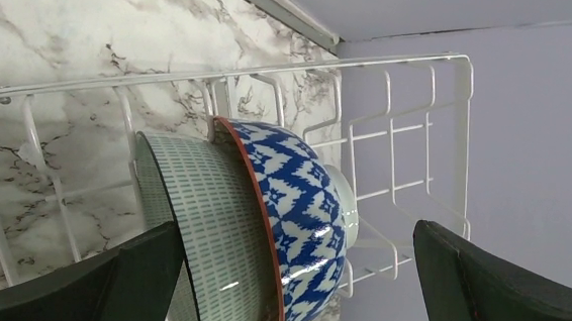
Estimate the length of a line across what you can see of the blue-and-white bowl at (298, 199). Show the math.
Real span ~ 9.0 cm
Edges: (270, 124), (309, 320)
Span in the image = sqrt((309 - 270)**2 + (320 - 124)**2) = 200 px
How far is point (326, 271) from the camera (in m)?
0.166
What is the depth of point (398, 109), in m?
0.684
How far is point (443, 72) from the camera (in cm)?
65.0
